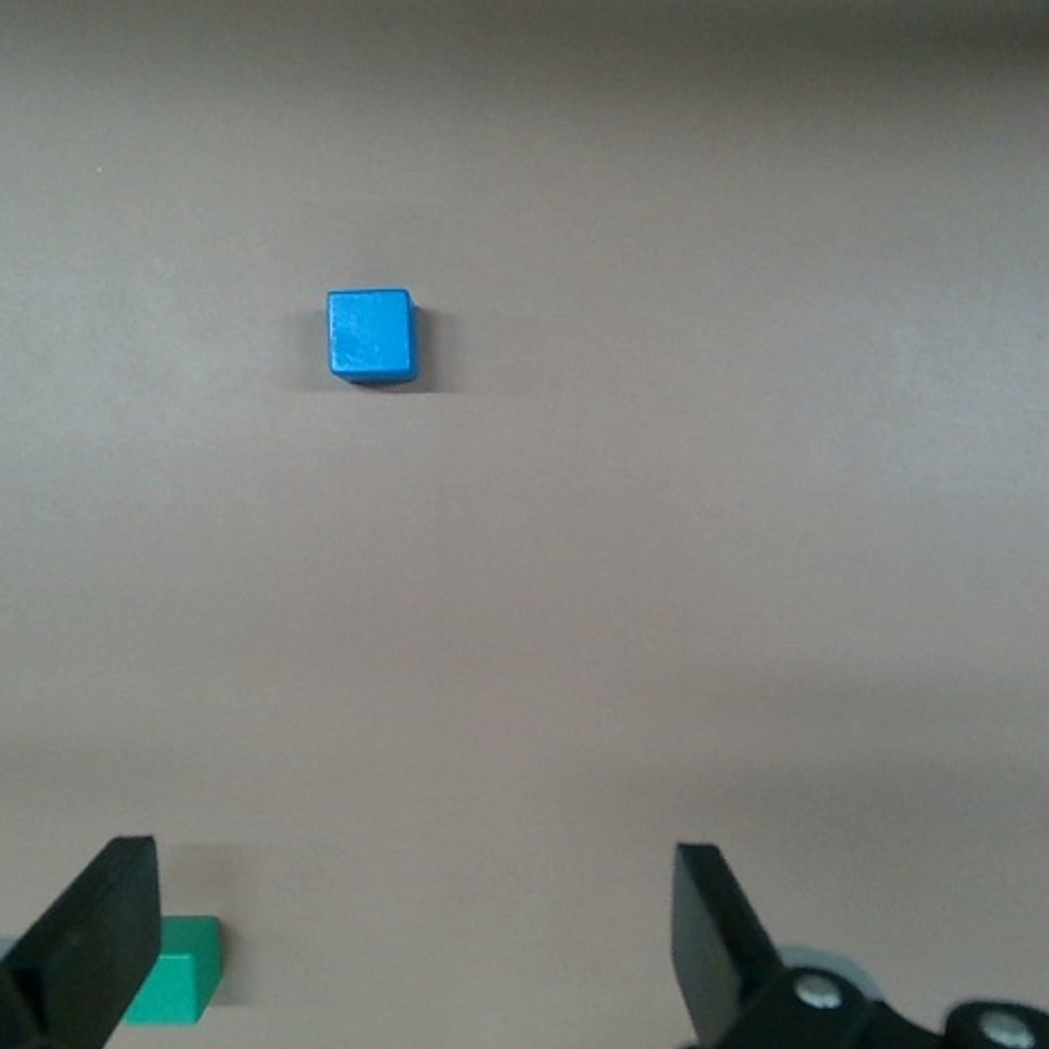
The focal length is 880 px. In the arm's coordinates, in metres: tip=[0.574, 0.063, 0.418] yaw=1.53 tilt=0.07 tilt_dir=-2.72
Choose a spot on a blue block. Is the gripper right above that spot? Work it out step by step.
Blue block: at (374, 322)
Spot straight below the gripper: (480, 603)
Offset right in the picture ≈ -0.059 m
Offset up in the picture ≈ 0.174 m
Picture right, in the arm's axes = (cos(yaw), sin(yaw)) = (cos(1.53), sin(1.53)) = (0.041, 0.999)
Picture up, in the arm's axes = (-sin(yaw), cos(yaw)) = (-0.999, 0.041)
Move = offset right × picture right + offset up × picture up = -0.059 × (0.041, 0.999) + 0.174 × (-0.999, 0.041) = (-0.176, -0.052) m
New position = tip + move = (0.574, 0.063) + (-0.176, -0.052) = (0.398, 0.011) m
Length of the move = √((-0.176)² + (-0.052)²) = 0.184 m
Lined up (within 0.02 m)? 0.184 ≥ 0.02, so no
